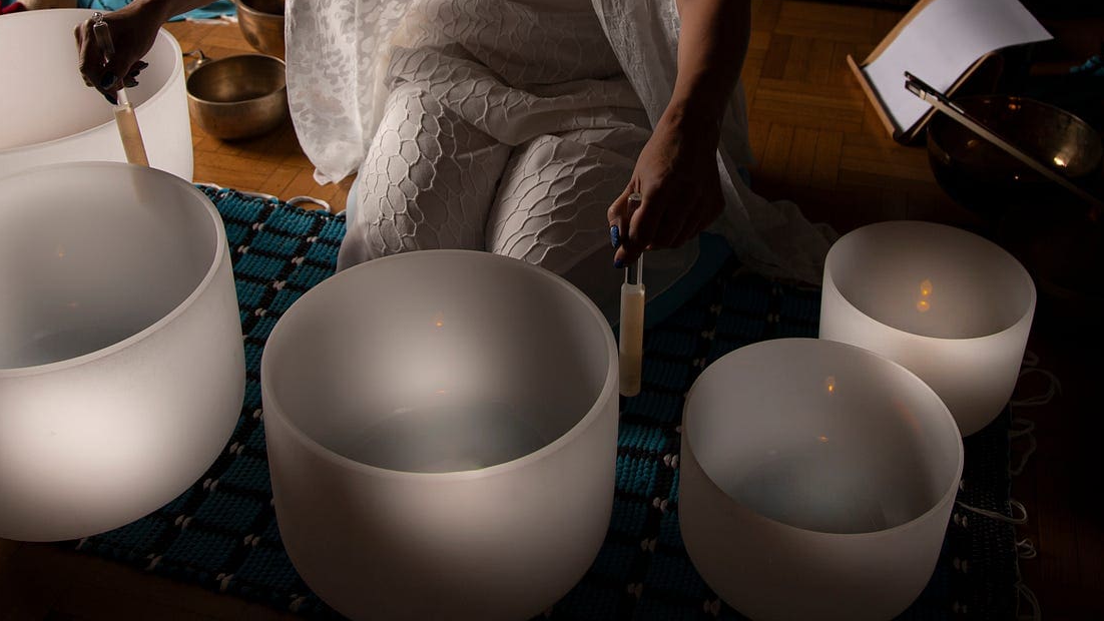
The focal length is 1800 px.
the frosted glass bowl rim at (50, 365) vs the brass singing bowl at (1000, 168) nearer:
The frosted glass bowl rim.
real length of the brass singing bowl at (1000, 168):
21 centimetres.
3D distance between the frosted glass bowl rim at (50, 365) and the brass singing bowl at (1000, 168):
121 centimetres.
